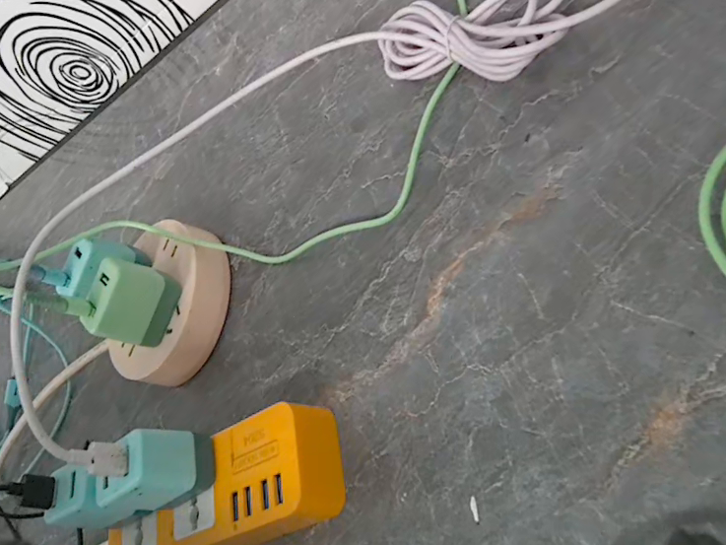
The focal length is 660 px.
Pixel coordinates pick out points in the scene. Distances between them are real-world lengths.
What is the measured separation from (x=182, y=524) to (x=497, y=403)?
0.180m

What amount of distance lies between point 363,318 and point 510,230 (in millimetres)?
91

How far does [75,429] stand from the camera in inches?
20.35

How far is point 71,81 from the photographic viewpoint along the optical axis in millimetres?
669

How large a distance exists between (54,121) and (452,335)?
59.9cm

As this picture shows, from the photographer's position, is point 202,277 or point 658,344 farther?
point 202,277

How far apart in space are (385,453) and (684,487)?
0.130m

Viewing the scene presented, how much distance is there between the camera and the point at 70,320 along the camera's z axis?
567mm

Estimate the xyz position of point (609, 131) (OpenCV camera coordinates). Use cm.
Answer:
(10.5, -5.7, 28.1)

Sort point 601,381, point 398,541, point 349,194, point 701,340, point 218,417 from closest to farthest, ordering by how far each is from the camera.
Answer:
1. point 701,340
2. point 601,381
3. point 398,541
4. point 349,194
5. point 218,417

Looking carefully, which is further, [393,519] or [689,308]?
[393,519]

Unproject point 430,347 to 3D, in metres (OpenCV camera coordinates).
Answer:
(0.031, 0.031, 0.317)

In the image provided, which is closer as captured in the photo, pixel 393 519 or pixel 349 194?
pixel 393 519

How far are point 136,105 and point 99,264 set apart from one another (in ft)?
0.720

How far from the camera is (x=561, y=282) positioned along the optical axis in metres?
0.282

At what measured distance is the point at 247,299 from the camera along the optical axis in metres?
0.416

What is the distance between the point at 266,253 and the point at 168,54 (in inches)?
9.94

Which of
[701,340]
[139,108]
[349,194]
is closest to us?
[701,340]

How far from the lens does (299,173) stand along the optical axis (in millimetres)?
412

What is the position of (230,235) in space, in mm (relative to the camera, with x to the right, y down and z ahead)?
(-91, -25, 446)

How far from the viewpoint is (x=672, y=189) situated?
25.9cm

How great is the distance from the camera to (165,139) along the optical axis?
0.519m

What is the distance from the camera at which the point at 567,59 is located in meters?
0.302
